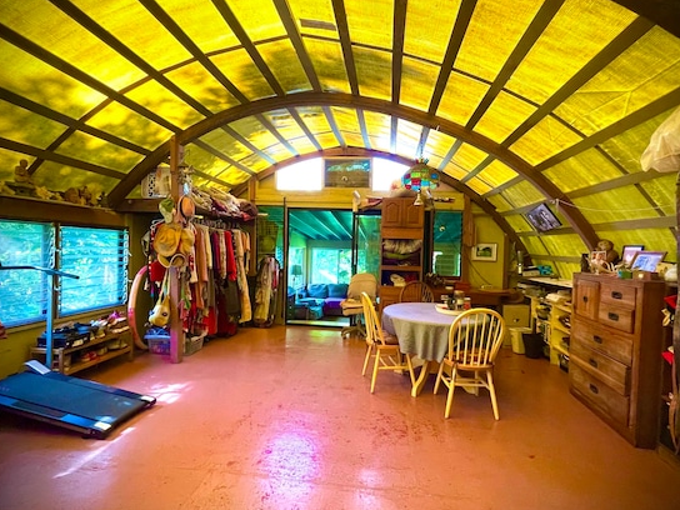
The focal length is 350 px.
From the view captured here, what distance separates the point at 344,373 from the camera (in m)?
3.83

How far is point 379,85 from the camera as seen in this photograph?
3777mm

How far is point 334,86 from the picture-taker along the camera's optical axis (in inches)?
163

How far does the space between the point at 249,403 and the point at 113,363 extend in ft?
6.96

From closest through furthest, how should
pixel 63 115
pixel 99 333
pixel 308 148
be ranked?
pixel 63 115 < pixel 99 333 < pixel 308 148

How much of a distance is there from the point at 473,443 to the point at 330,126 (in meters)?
4.54

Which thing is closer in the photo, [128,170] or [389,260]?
[128,170]

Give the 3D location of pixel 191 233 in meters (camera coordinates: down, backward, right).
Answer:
(-0.25, -4.12, -1.70)

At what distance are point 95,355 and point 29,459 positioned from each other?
1.67 meters

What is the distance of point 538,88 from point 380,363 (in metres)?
3.18

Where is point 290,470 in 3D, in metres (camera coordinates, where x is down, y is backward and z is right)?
(1.30, -2.12, -0.29)

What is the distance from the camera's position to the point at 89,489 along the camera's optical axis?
6.47 feet

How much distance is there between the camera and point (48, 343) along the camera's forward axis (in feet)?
10.9

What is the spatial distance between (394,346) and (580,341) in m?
1.70

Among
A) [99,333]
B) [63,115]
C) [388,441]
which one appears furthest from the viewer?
[99,333]

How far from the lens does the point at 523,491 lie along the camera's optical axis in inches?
74.8

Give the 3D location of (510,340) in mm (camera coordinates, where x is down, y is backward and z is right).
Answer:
(1330, -5215, 2662)

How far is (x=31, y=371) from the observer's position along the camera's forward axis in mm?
3238

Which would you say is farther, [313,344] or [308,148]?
[308,148]

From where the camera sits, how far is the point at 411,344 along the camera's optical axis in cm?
306

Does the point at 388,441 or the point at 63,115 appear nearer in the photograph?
the point at 388,441

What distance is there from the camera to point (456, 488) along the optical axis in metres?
1.94

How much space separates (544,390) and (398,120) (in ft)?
11.8
